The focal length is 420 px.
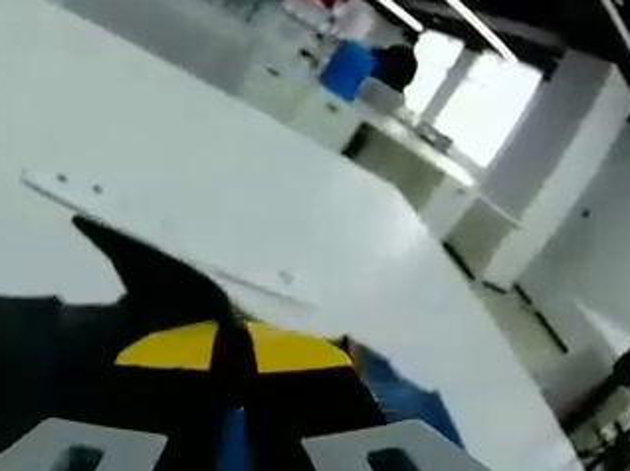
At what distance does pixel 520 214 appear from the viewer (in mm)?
3848

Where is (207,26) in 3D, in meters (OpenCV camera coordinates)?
(-0.237, -0.473, 0.847)

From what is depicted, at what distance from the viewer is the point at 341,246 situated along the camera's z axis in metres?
0.58

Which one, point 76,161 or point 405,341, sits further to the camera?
point 405,341

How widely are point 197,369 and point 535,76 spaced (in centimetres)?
585.4

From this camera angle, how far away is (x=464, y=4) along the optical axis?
15.890 ft

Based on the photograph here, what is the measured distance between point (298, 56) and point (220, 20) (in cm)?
142.4

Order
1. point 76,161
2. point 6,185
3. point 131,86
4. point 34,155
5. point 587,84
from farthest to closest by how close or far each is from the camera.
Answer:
point 587,84
point 131,86
point 76,161
point 34,155
point 6,185

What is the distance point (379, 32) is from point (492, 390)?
6476mm

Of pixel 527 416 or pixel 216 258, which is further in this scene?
pixel 527 416

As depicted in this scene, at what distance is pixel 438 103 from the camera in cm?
587.5

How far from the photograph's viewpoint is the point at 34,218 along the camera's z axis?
0.25m

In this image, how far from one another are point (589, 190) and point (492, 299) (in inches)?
75.62

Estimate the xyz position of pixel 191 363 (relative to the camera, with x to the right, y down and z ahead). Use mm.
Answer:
(-26, 30, 89)

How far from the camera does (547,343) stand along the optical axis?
3.87 metres

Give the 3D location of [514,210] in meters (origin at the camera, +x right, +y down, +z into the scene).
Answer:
(2.024, -0.151, 3.926)

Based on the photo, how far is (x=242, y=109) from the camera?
0.85 meters

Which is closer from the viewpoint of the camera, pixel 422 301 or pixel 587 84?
pixel 422 301

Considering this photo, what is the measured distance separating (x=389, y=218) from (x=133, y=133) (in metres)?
0.54

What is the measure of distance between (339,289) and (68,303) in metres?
0.30

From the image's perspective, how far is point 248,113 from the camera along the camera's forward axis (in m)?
0.84

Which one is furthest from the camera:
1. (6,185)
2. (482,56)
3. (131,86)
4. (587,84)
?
(482,56)

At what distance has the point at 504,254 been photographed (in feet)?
13.00
